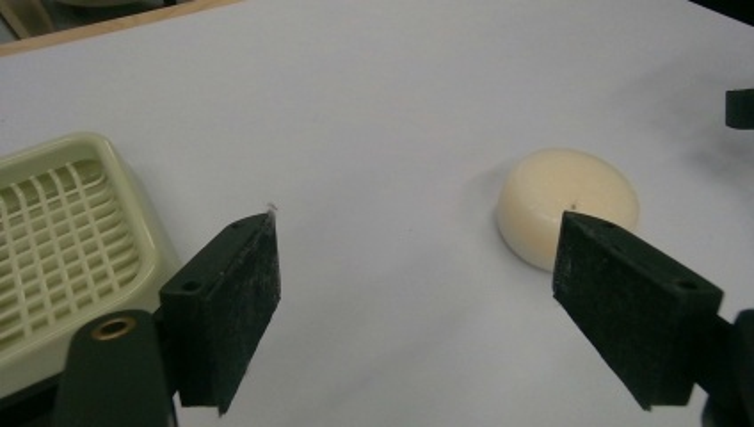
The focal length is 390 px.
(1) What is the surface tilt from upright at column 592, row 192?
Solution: approx. 87°
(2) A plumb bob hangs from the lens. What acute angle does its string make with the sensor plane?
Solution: approx. 53°
